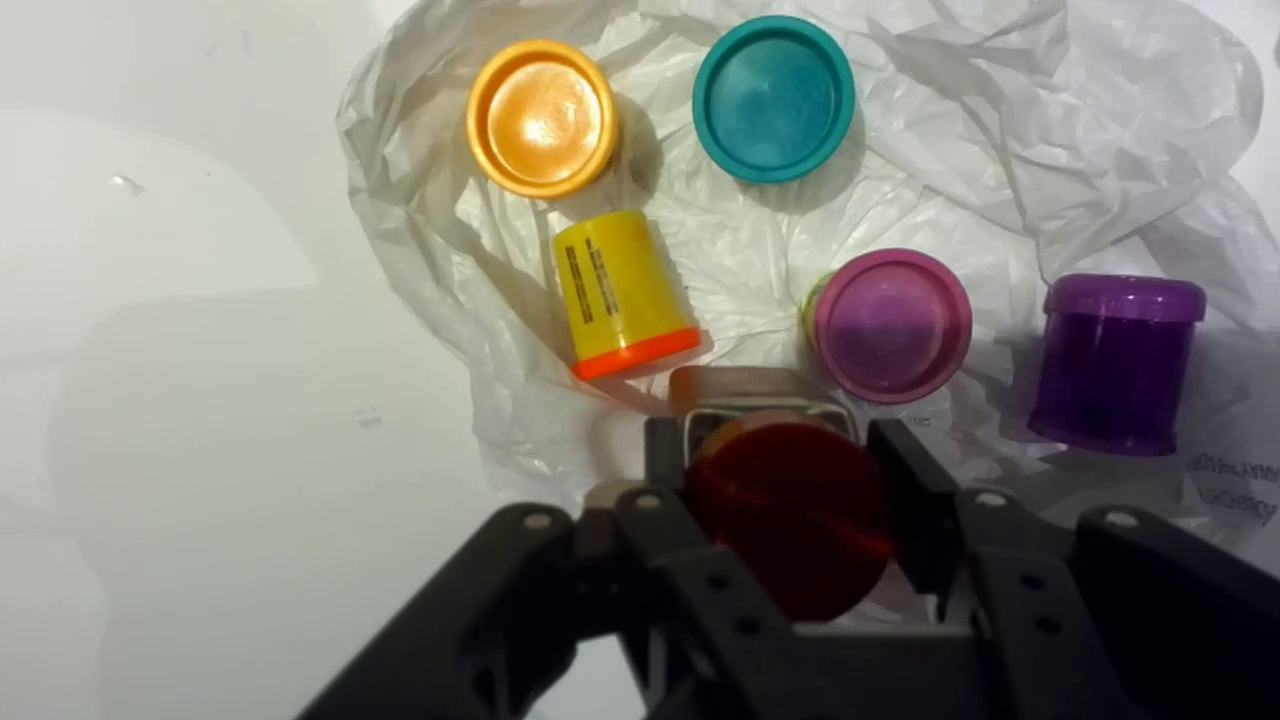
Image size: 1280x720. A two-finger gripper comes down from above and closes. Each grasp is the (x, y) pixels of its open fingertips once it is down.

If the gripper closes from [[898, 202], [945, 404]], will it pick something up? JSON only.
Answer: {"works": true}

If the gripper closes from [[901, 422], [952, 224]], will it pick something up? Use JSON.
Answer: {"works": true}

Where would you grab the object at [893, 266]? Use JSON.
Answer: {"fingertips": [[814, 395], [951, 235]]}

